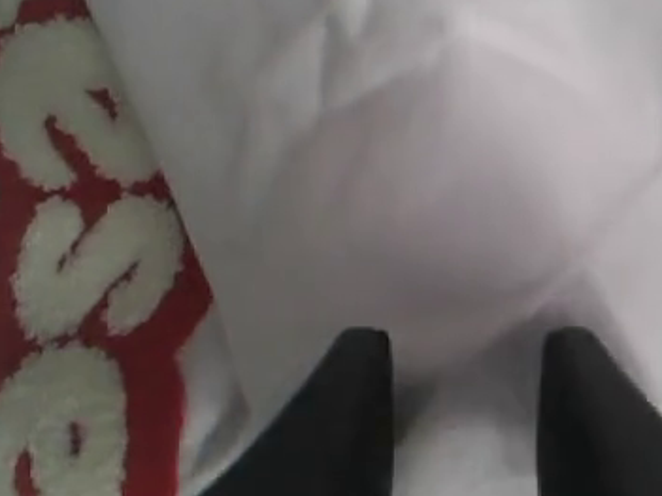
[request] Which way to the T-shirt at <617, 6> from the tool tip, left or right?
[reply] right
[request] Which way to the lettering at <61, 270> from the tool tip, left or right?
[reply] left
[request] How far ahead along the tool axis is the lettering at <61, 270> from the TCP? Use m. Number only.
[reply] 0.083
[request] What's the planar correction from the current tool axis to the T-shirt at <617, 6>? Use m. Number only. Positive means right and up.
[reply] 0.028, 0.037
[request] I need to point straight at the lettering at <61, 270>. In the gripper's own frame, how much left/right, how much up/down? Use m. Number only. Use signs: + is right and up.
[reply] -0.087, -0.028
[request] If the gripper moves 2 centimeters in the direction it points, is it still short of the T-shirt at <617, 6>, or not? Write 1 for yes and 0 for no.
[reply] 1
